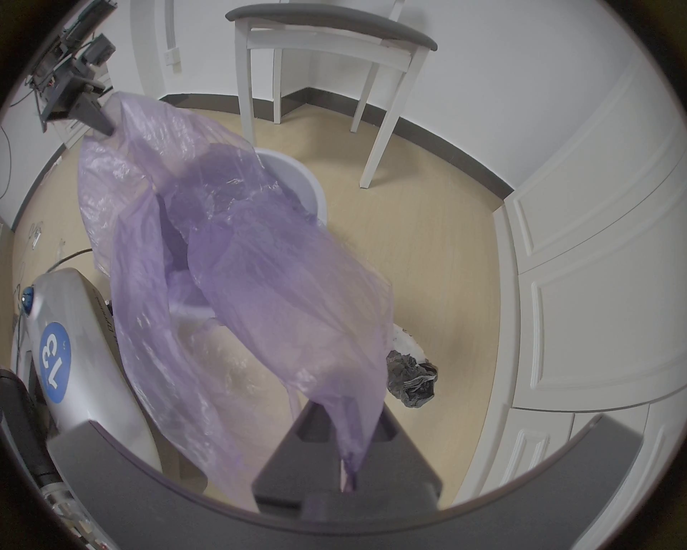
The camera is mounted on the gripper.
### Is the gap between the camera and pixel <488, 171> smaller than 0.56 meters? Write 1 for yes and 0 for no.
0

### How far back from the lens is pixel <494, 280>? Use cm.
54.5 centimeters

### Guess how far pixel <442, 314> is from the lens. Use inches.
17.7 inches

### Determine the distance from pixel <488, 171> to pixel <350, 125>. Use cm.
71.6 centimeters

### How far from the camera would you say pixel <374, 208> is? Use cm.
53.1 centimeters

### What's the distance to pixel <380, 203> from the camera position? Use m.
0.544 meters

